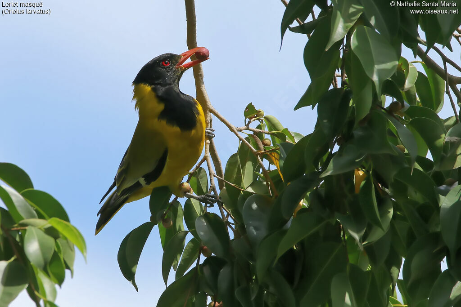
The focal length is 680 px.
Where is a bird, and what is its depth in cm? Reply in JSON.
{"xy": [158, 134], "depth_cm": 70.8}
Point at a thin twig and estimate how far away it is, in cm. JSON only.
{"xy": [246, 144], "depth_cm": 60.8}
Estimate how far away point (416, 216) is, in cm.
46.3
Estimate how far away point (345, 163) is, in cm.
43.2
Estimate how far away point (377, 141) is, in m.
0.44
